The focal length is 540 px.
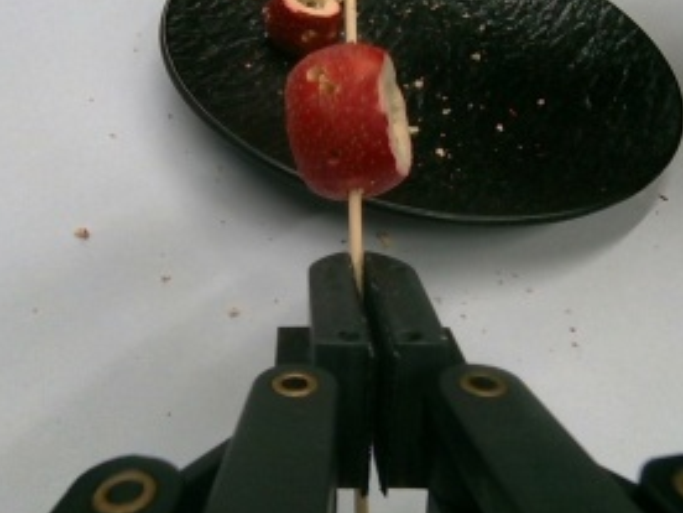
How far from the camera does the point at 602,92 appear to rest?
9.01 inches

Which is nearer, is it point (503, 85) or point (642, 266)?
point (642, 266)

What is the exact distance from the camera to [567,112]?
22.1cm

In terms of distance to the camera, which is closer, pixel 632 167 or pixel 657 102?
pixel 632 167

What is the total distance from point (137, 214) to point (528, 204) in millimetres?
125

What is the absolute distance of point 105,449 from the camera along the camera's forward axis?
0.126 metres

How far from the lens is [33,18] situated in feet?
0.763

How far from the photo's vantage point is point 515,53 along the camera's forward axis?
0.814ft

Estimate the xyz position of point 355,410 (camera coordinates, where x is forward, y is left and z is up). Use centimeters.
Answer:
(7.9, -0.2, -2.3)

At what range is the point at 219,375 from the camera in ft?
0.469

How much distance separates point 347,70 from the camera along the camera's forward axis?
0.310ft

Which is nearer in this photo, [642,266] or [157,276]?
[157,276]

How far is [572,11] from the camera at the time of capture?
10.33 inches

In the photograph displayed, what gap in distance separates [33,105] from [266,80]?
9.0cm

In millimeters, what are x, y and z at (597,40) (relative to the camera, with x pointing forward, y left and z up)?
(250, -114, 96)

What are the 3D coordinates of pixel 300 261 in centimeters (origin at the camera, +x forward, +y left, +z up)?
(17.1, 1.3, -0.2)

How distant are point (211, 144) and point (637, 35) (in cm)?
19.3

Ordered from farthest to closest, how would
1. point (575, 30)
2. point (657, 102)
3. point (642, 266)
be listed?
point (575, 30), point (657, 102), point (642, 266)

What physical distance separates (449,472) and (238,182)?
0.139m

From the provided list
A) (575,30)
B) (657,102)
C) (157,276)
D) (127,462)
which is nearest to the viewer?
(127,462)

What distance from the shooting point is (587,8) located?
26.2 cm

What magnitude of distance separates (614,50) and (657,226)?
0.088 m

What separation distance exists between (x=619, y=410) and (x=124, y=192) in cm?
16.6
